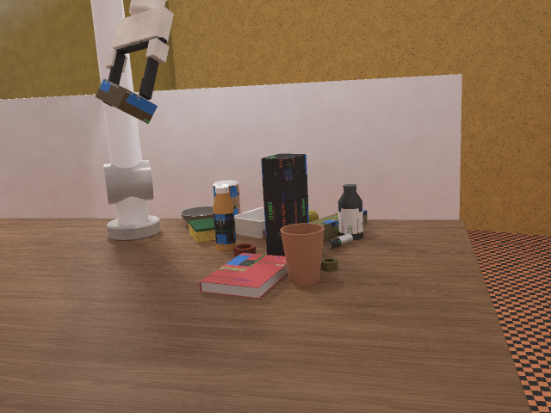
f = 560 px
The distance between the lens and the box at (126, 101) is 910 mm.
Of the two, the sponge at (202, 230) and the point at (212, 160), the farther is the point at (212, 160).
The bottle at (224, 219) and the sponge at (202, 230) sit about 109 mm from each other.
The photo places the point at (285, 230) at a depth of 1044 mm.
